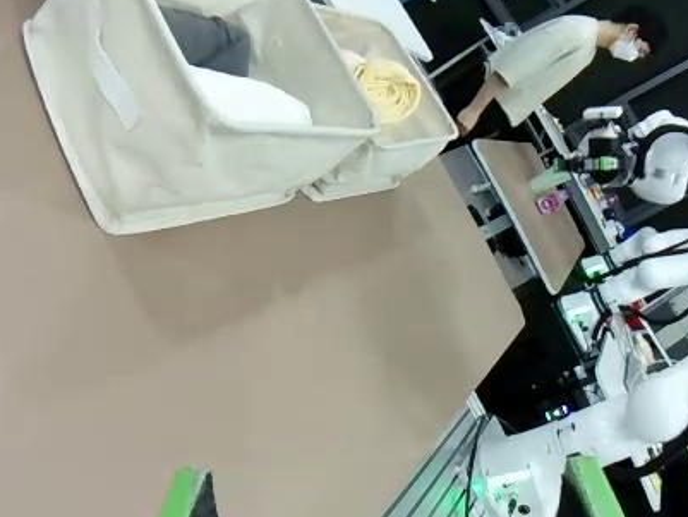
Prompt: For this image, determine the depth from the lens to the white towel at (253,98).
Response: 56.5 cm

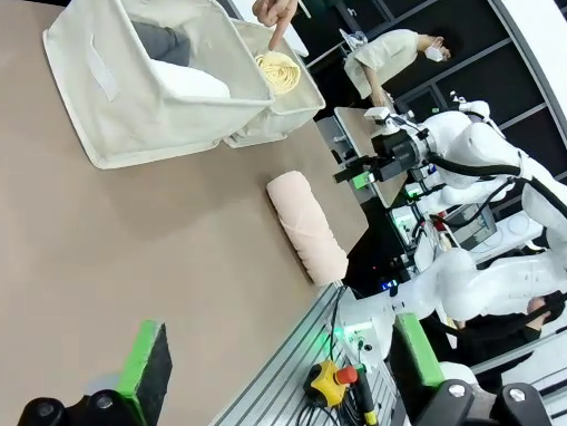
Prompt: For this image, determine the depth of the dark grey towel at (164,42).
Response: 53.8 cm

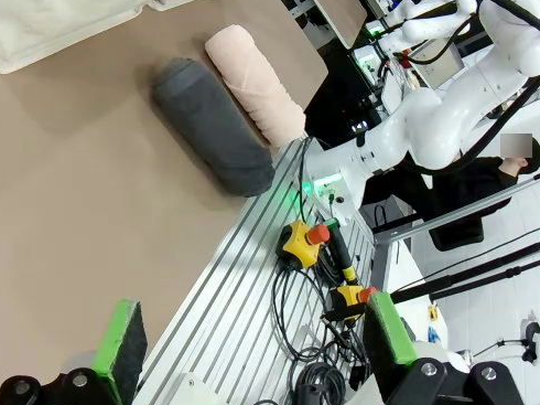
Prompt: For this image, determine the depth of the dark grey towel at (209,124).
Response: 48.3 cm

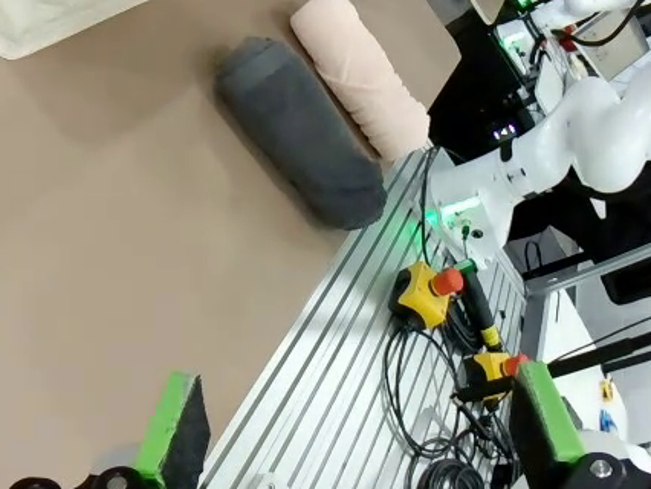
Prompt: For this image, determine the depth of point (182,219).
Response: 42.9 cm

